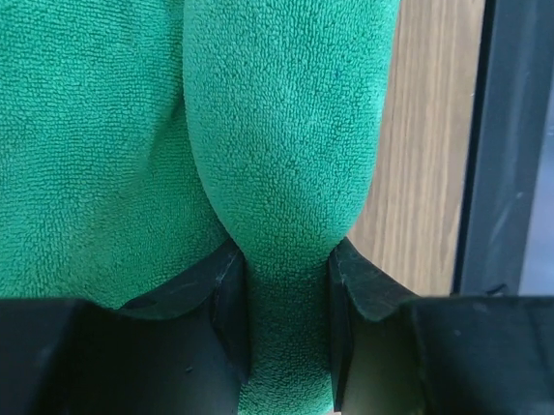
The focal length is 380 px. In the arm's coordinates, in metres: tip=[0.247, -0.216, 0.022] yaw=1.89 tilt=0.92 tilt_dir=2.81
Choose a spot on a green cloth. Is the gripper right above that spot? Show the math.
Green cloth: pixel (277, 38)
Where the gripper would land: (271, 221)
Offset right in the picture ≈ -0.024 m
Offset up in the picture ≈ 0.064 m
Picture right, in the arm's axes = (cos(yaw), sin(yaw)) = (cos(1.89), sin(1.89)) = (-0.314, 0.949)
Picture up, in the arm's axes = (-sin(yaw), cos(yaw)) = (-0.949, -0.314)
Move = offset right × picture right + offset up × picture up = -0.024 × (-0.314, 0.949) + 0.064 × (-0.949, -0.314) = (-0.053, -0.043) m
Target = tip + move = (0.247, -0.216) + (-0.053, -0.043) = (0.194, -0.259) m
Distance to move = √((-0.053)² + (-0.043)²) = 0.068 m
Lined up (within 0.02 m)? 0.068 ≥ 0.02, so no
